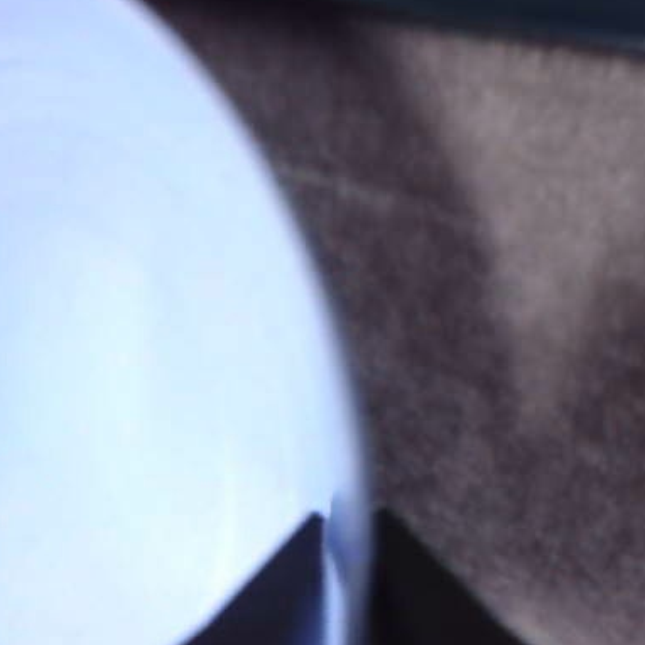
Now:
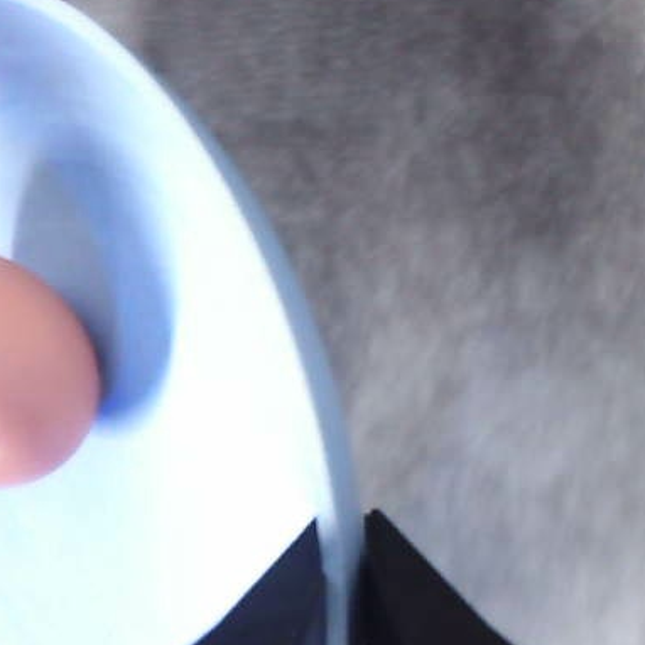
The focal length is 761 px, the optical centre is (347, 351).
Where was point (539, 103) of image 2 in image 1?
[465, 387]
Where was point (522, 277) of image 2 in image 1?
hidden
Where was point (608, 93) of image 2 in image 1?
[558, 402]
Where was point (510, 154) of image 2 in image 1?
[422, 439]
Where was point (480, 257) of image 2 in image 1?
hidden
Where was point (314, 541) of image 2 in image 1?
on the gripper
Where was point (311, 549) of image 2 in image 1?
on the gripper
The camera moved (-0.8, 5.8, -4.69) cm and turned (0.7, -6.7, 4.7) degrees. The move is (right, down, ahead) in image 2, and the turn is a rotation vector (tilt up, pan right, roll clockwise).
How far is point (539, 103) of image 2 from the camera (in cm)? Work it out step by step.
In image 1: (465, 387)
Lens distortion: small
Corrected for the turn = (465, 387) rotated by (-0.7, 6.7, -4.7) degrees = (561, 384)
Disparity in y = 384 - 103 = 281 px
Pixels from centre = 384 - 351 = 33 px
Depth = (focal length * move down - pixels from centre * move ahead) / disparity = (761 * 5.8 - 33 * (-4.69)) / 281 = (4413.8 - (-154.77)) / 281 = 4568.57 / 281 = 16.3 cm
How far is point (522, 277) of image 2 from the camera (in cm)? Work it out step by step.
In image 1: hidden, so can't triangulate
Estimated depth ≈ 17.1 cm
